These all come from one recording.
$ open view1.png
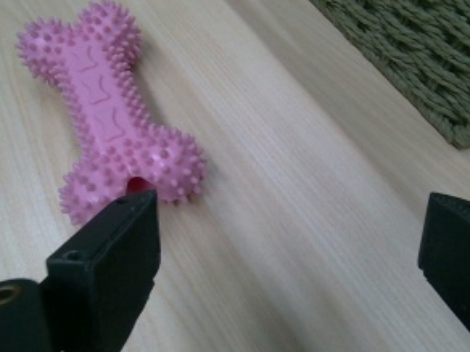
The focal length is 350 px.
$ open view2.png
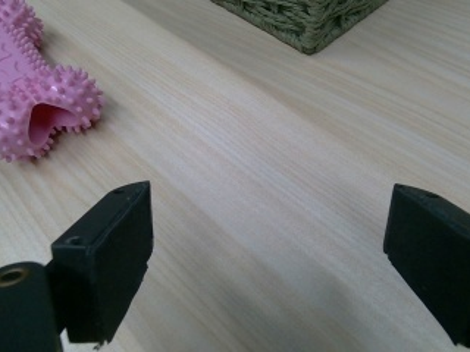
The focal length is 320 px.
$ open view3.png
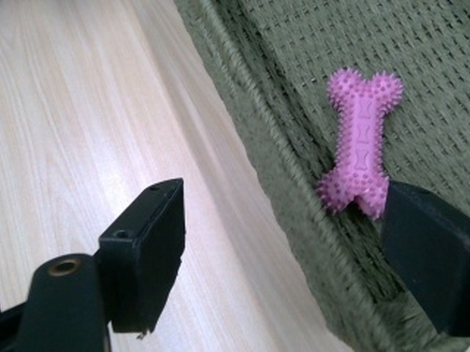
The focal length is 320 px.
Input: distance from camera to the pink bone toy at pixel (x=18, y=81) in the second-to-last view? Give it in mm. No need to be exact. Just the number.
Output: 154
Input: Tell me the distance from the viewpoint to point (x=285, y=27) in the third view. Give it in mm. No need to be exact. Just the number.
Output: 300
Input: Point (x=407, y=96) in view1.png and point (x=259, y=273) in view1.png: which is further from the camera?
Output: point (x=407, y=96) in view1.png
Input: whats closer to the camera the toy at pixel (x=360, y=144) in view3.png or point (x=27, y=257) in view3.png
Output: toy at pixel (x=360, y=144) in view3.png
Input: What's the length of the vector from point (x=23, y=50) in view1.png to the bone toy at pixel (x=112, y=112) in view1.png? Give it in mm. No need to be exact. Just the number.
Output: 63
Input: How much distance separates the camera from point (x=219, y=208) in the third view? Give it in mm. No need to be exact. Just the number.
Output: 260
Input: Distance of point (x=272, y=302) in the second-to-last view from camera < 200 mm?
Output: yes
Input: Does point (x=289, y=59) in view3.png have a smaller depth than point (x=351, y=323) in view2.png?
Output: no
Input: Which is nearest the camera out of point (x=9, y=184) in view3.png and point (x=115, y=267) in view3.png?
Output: point (x=115, y=267) in view3.png
